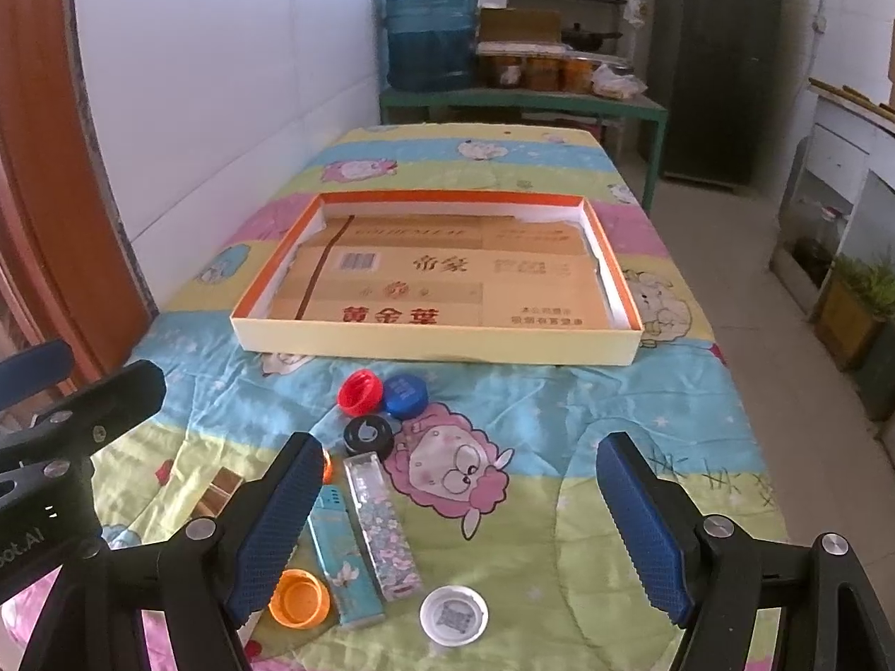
Question: Before the grasp: does the blue cap at (x=406, y=394) fit within a 1.4 cm grip aperture? Format: JSON
Answer: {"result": false}

Question: What is the depth value of the red cap at (x=359, y=398) in cm? Format: JSON
Answer: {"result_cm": 27.5}

